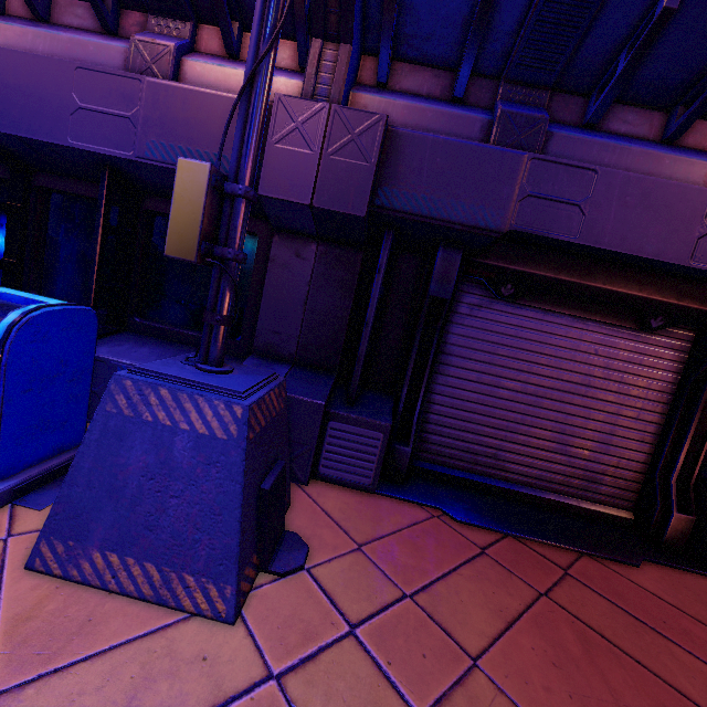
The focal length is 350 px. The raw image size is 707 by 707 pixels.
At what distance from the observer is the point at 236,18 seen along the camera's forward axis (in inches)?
119

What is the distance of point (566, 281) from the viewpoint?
3.15 metres

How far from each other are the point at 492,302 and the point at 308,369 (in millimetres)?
1886

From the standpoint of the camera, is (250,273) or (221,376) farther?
(250,273)

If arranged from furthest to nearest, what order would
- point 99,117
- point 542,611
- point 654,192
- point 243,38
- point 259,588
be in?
point 243,38 > point 99,117 > point 654,192 > point 542,611 > point 259,588

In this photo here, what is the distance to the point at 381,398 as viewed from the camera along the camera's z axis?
342cm

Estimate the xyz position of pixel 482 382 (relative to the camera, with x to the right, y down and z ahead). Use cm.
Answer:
(128, 29, 351)

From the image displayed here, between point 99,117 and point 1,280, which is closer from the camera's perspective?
point 99,117

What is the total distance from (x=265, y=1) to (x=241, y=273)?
224 centimetres

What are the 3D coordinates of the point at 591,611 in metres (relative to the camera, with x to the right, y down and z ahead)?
(1.54, 1.67, 2.29)

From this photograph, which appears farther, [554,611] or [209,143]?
[209,143]

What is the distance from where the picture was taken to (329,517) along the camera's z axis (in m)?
2.66

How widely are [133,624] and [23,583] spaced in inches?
22.6

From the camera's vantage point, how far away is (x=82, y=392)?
2.56 meters

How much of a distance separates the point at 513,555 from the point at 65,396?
3.44 m

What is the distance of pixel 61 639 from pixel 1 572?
0.53 meters

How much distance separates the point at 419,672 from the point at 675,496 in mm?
3090

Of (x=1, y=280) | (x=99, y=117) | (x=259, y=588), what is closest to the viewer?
(x=259, y=588)

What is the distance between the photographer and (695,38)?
2.48m

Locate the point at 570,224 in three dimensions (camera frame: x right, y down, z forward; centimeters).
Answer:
(168, -100, 274)

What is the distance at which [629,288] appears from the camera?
3.12m

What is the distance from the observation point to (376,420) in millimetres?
3057

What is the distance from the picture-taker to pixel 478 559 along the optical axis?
256 cm
